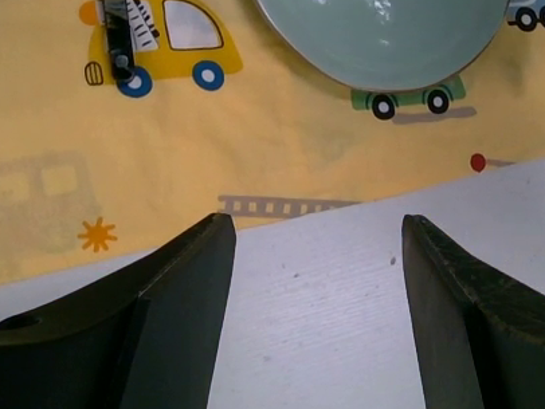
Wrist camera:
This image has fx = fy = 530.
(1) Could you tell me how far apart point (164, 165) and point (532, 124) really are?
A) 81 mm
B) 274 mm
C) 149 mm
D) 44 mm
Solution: B
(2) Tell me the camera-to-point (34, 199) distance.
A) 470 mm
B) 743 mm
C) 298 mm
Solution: C
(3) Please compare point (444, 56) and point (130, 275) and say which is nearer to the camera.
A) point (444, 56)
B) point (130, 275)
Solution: B
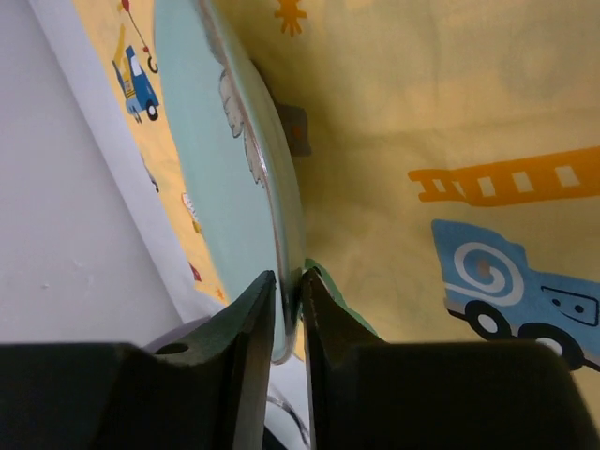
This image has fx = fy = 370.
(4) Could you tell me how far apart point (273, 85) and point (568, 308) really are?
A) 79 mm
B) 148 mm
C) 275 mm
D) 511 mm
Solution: B
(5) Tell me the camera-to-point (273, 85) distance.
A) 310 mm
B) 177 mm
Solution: B
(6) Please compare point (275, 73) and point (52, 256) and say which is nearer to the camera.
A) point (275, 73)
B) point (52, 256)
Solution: A
